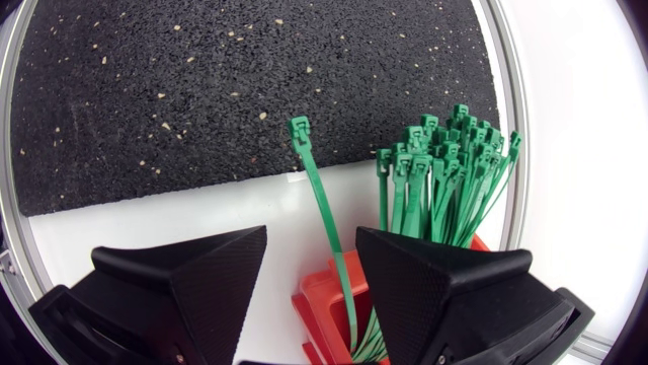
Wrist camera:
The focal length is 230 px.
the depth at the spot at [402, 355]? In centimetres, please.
Roughly 6.1 cm
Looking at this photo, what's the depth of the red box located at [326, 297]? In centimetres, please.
Roughly 10.9 cm
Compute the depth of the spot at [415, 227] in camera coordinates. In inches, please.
Roughly 4.5 in
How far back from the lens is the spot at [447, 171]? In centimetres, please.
Roughly 10.5 cm
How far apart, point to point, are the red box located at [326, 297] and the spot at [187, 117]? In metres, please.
Roughly 0.134 m
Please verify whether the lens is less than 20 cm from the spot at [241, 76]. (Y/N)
Y
